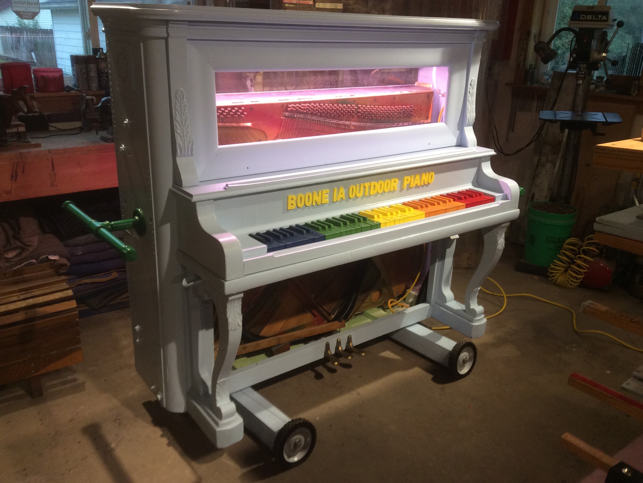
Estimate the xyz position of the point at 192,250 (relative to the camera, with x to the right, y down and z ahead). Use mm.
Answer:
(-417, 29, 1802)

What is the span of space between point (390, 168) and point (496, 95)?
2.52 metres

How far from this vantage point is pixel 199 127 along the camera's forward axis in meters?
1.78

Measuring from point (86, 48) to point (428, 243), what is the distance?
2.66m

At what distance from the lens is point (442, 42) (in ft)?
7.66

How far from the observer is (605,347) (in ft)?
9.82

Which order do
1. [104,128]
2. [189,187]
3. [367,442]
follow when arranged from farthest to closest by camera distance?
1. [104,128]
2. [367,442]
3. [189,187]

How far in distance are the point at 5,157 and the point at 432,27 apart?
204cm

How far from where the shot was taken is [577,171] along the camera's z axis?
158 inches

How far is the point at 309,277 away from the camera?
2.61 m

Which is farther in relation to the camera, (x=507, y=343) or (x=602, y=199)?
(x=602, y=199)

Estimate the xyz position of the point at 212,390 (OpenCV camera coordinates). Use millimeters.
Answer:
(-388, 529, 1980)

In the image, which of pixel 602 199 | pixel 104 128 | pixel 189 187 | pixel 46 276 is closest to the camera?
pixel 189 187

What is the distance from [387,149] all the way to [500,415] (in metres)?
1.25

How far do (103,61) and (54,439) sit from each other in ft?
7.62

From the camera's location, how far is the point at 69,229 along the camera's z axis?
326 cm

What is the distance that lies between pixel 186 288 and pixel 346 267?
37.4 inches

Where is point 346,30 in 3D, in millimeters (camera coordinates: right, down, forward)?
(91, -752, 1991)

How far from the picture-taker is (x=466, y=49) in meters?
2.43

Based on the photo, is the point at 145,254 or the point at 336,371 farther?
the point at 336,371

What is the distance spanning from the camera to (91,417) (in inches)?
93.1

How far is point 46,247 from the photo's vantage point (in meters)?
3.01

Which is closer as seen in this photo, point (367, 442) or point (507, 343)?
point (367, 442)
